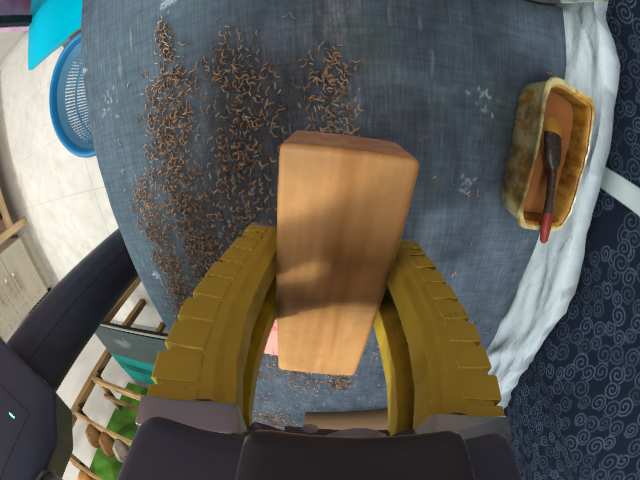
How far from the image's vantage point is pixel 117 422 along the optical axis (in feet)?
3.31

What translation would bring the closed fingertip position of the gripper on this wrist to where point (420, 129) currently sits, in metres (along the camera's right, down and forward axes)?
(0.084, -0.116, 0.065)

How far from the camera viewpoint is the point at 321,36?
0.17 metres

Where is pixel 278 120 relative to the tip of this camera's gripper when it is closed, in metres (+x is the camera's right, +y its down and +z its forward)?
(-0.042, -0.122, 0.068)

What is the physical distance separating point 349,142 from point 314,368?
0.452 feet

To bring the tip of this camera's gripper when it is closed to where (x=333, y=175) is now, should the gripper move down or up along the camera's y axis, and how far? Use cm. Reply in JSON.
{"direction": "up", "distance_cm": 4.1}

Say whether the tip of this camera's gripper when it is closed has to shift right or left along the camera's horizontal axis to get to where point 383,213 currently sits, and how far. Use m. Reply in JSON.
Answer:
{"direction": "right", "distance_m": 0.019}

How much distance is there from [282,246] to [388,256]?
0.150 feet

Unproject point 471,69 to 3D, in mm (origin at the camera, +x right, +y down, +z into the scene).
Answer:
(137, -154, 176)

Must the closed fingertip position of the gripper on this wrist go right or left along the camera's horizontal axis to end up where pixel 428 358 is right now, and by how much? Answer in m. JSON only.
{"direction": "right", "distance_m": 0.027}

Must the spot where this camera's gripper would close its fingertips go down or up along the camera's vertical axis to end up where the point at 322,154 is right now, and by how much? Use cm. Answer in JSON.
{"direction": "up", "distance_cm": 4.7}

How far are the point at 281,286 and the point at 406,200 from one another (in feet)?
0.23

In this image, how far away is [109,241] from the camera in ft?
1.80

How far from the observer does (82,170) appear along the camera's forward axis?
111.8cm

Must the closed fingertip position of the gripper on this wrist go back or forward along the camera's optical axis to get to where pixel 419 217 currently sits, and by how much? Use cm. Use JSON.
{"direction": "forward", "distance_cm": 10.9}

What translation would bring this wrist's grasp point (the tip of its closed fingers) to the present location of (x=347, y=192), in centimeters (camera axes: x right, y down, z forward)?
(0.5, -3.5, -4.8)

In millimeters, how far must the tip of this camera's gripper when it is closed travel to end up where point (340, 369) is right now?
70

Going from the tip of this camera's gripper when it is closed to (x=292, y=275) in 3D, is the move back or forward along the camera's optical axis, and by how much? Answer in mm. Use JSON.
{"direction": "back", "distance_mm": 26}

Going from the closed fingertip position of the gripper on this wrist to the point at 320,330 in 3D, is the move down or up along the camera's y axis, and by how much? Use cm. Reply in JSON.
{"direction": "down", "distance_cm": 3.2}

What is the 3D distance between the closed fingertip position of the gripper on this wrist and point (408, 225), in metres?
0.14
